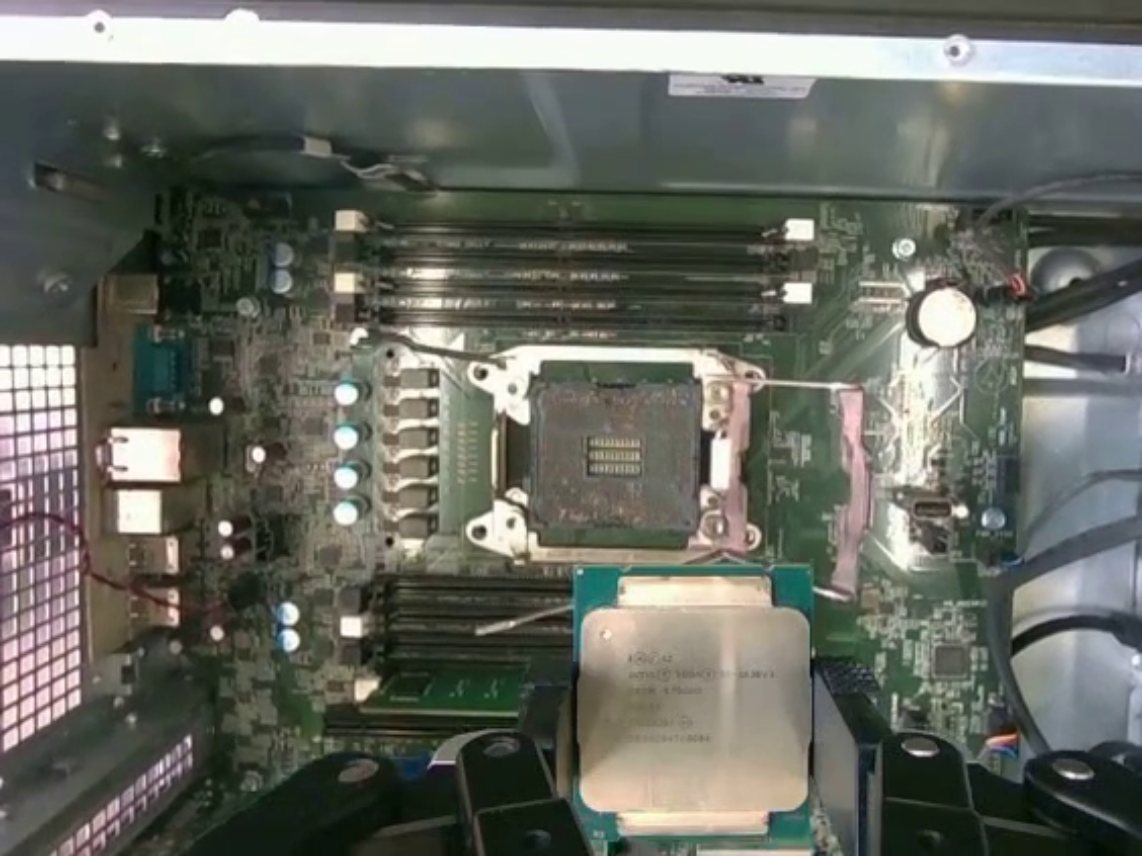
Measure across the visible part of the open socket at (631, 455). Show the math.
Actual span ≈ 8.7 cm
Endpoints: (492, 452), (743, 458)
Span in pixels = √((743 - 492)² + (458 - 452)²) = 251 px
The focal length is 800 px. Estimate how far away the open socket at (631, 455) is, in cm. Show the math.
Distance from the camera = focal length · actual span / span in pixels = 800 · 8.7 / 251 = 27.7 cm
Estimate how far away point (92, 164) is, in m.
0.207
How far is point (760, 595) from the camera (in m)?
0.151
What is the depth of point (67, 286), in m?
0.216
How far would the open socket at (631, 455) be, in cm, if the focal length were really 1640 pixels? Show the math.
Distance from the camera = focal length · actual span / span in pixels = 1640 · 8.7 / 251 = 56.8 cm
